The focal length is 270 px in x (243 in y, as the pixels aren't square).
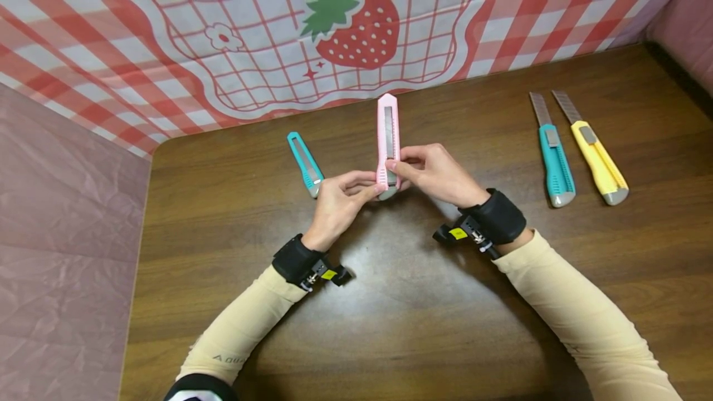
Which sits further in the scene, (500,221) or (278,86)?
(278,86)

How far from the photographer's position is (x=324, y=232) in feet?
1.148

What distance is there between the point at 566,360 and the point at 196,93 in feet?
2.328

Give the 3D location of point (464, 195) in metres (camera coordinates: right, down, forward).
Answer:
(0.133, -0.005, 0.313)

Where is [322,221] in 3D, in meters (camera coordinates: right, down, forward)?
(-0.037, 0.031, 0.356)

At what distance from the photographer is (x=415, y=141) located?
19.11 inches

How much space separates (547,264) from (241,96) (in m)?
0.543

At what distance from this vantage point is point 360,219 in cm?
45.5

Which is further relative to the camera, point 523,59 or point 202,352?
point 523,59

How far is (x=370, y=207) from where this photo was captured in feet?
1.500

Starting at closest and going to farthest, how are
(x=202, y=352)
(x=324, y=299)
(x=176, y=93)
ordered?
(x=202, y=352) → (x=324, y=299) → (x=176, y=93)

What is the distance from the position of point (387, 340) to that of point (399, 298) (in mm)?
65

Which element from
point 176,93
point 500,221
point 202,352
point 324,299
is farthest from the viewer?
point 176,93

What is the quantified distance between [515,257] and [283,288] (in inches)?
11.28

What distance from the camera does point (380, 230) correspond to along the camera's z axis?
1.458ft

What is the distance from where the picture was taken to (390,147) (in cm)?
36.8

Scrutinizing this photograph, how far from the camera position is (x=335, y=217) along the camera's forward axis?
1.166ft

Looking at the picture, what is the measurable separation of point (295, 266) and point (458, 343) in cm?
25.3

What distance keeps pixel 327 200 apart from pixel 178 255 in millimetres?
309

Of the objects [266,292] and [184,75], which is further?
[184,75]

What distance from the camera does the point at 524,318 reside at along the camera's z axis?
372 mm

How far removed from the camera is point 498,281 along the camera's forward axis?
39.0cm

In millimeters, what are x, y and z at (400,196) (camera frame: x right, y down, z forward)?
(84, -5, 455)
